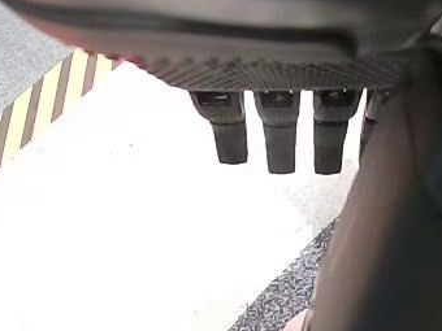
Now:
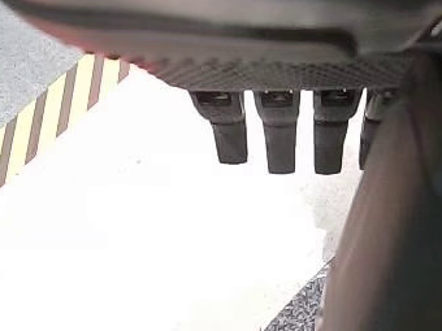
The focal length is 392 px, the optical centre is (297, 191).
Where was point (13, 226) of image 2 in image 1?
[8, 207]
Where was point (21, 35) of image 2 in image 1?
[19, 26]
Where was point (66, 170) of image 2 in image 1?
[61, 153]
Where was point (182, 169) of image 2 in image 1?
[173, 151]
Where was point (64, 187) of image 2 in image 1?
[58, 169]
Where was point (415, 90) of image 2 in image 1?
on the gripper
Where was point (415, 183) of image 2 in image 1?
on the gripper
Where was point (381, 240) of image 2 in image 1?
on the gripper
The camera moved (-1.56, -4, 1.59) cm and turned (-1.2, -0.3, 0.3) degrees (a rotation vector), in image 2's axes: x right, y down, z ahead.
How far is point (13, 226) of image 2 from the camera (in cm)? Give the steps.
In image 1: (8, 207)
Lens distortion: small
With the camera's turn undone = (8, 207) rotated by (1.2, 0.3, -0.3) degrees = (11, 200)
Shift in y = 200 - 226 = -26 px
Pixels from centre = 200 - 191 = 9 px
Depth = (focal length * move down - pixels from centre * move ahead) / shift = (392 * (-4) - 9 * 1.59) / (-26) = (-1568 - 14.31) / (-26) = -1582.31 / (-26) = 60.9 cm
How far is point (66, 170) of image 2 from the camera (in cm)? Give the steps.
In image 1: (61, 153)
Lens distortion: small
With the camera's turn undone = (61, 153) rotated by (1.2, 0.3, -0.3) degrees = (63, 146)
Shift in y = 146 - 170 = -24 px
Pixels from centre = 146 - 191 = -45 px
Depth = (focal length * move down - pixels from centre * move ahead) / shift = (392 * (-4) - (-45) * 1.59) / (-24) = (-1568 - (-71.55)) / (-24) = -1496.45 / (-24) = 62.4 cm
